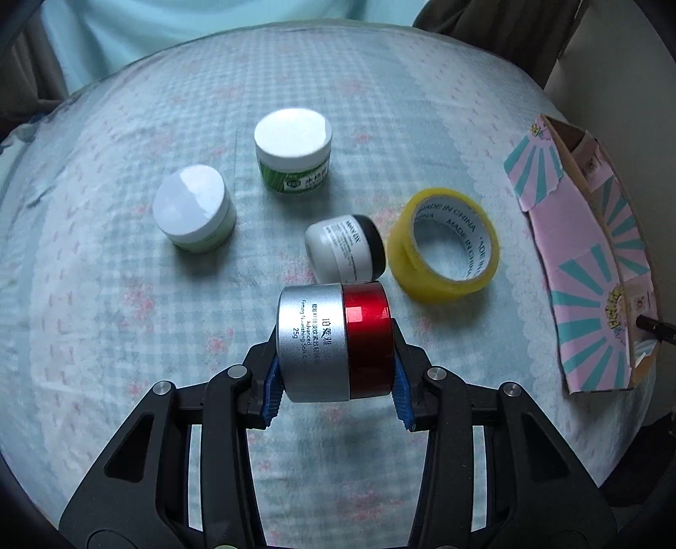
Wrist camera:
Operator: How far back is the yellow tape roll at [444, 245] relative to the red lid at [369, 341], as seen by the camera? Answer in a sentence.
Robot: The additional distance from the camera to the yellow tape roll at [444, 245], beyond the red lid at [369, 341], is 145 millimeters.
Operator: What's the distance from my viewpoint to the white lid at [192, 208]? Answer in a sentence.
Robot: The picture puts the white lid at [192, 208] at a depth of 178 millimeters.
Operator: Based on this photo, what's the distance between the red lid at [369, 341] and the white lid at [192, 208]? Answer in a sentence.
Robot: The 3D distance between the red lid at [369, 341] and the white lid at [192, 208] comes to 168 millimeters.
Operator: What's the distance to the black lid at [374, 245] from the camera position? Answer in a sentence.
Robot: From the lens, the black lid at [374, 245] is about 174 millimeters away.
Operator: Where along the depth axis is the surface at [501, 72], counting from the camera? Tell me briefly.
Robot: The surface at [501, 72] sits 404 millimeters from the camera.
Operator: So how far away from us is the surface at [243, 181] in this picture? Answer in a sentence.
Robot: The distance between the camera and the surface at [243, 181] comes out to 234 millimeters.
